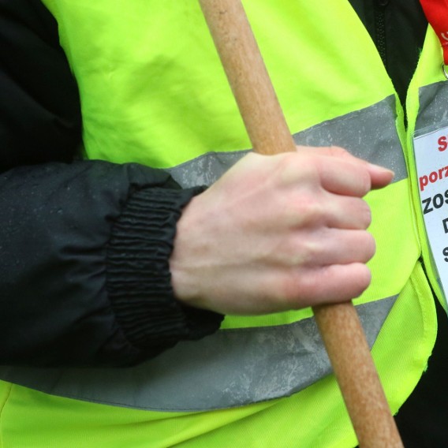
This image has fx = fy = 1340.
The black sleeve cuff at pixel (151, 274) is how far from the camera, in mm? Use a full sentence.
Looking through the camera, the black sleeve cuff at pixel (151, 274) is about 719 mm away.
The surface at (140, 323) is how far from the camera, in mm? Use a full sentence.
Looking through the camera, the surface at (140, 323) is about 734 mm away.
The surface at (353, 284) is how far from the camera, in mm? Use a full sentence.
Looking through the camera, the surface at (353, 284) is about 698 mm away.
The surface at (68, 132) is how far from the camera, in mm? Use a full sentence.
Looking through the camera, the surface at (68, 132) is about 775 mm away.
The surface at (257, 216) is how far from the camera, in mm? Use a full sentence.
Looking through the camera, the surface at (257, 216) is about 694 mm away.
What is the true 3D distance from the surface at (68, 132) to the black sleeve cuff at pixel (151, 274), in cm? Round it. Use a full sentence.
The 3D distance between the surface at (68, 132) and the black sleeve cuff at pixel (151, 274) comes to 11 cm.
